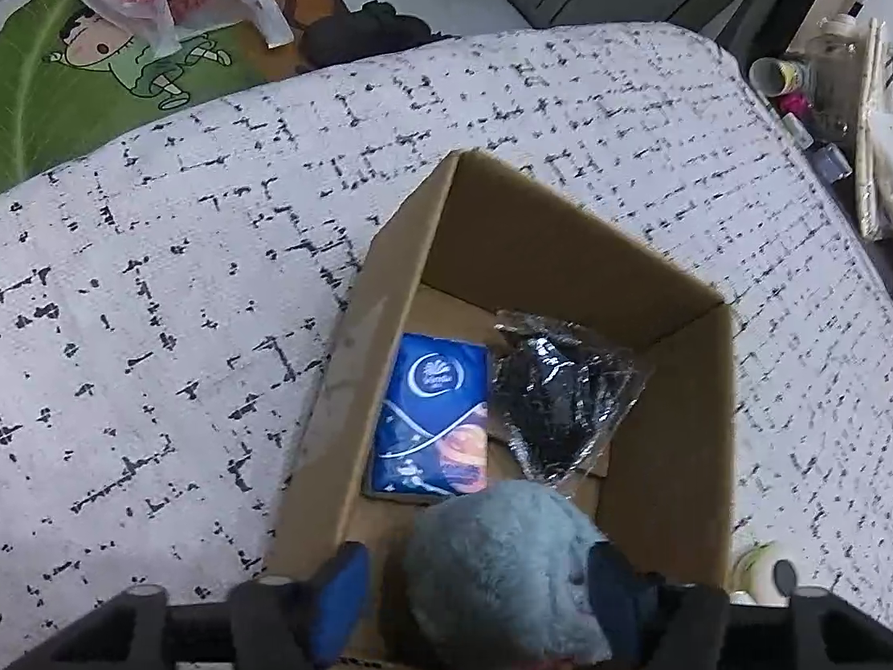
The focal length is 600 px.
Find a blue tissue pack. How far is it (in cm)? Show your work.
Pixel: (434, 427)
Edge pixels: (423, 497), (446, 339)
Apparent size = √((446 − 423)² + (497 − 339)²) = 160 px
Physical size ≈ 7.0 cm
Depth = focal length × physical size / apparent size = 600 × 7.0 / 160 = 26.2 cm
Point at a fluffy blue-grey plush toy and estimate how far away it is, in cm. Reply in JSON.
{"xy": [503, 576], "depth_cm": 18.6}
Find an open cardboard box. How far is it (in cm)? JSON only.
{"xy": [671, 439], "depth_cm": 27.7}
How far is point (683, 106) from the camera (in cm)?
49.2
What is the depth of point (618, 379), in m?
0.300
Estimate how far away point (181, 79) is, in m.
0.738
